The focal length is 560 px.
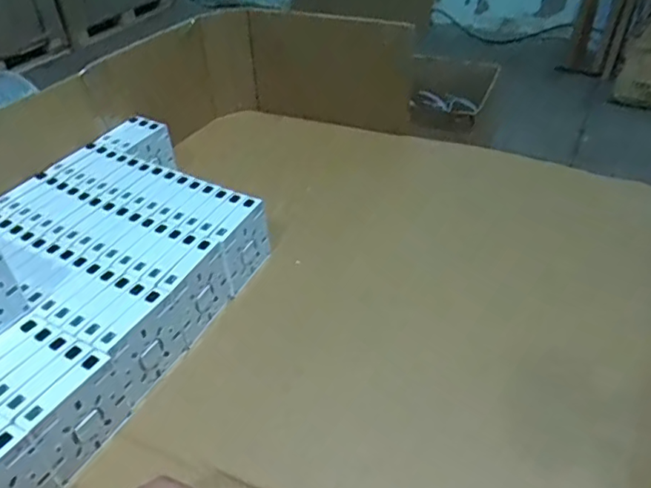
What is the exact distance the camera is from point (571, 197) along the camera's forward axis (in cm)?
89.9

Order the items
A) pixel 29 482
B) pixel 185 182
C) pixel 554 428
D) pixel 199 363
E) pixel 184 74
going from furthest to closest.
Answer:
pixel 184 74
pixel 185 182
pixel 199 363
pixel 554 428
pixel 29 482

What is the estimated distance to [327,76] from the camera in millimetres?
1015

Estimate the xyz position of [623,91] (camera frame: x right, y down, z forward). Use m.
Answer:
(0.923, -0.471, 1.740)

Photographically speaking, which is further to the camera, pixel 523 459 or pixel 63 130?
pixel 63 130

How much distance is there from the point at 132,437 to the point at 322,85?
2.381ft

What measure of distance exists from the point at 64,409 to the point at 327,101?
0.78m

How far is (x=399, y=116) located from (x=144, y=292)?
2.133 feet

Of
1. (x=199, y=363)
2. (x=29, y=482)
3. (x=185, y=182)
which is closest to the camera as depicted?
(x=29, y=482)

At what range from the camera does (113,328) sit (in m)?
0.52

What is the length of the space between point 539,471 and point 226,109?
75.4cm

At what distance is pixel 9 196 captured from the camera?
0.69 m

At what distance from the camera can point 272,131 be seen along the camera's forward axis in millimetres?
946

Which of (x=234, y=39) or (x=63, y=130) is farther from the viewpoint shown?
(x=234, y=39)

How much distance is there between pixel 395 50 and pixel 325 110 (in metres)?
0.26

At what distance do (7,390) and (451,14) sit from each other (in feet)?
8.65

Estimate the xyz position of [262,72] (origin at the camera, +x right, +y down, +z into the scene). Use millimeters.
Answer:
(-119, -323, 1060)

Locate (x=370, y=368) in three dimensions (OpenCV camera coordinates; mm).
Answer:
(50, 139, 630)

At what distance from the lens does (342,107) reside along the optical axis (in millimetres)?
1082

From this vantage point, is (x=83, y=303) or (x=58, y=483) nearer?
(x=58, y=483)

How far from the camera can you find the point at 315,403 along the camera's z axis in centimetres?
63.3

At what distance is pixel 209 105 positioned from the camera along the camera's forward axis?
97.9 centimetres

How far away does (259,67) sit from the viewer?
3.389 feet
